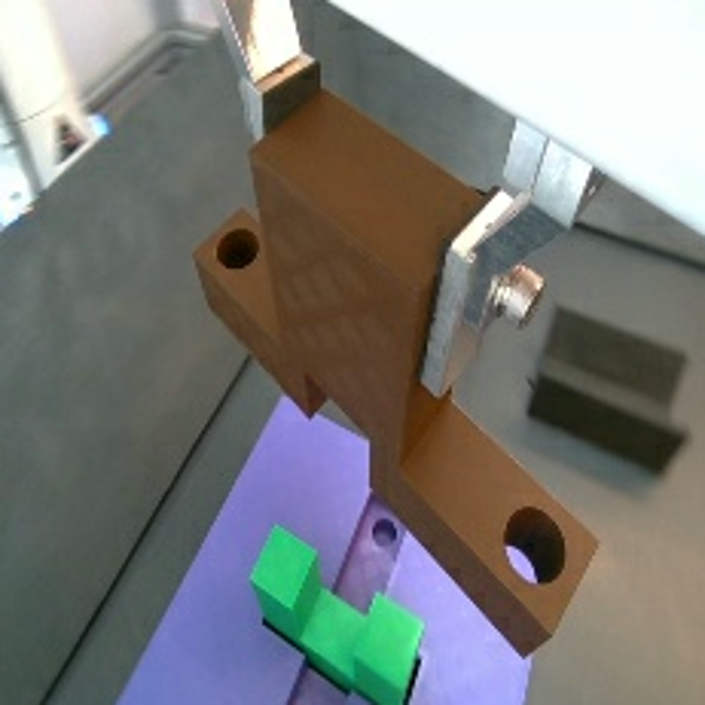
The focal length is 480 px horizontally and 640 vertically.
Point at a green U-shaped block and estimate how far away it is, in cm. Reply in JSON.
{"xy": [373, 654], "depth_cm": 26.1}
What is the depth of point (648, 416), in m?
0.390
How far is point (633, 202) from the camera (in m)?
0.550
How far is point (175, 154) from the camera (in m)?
0.471
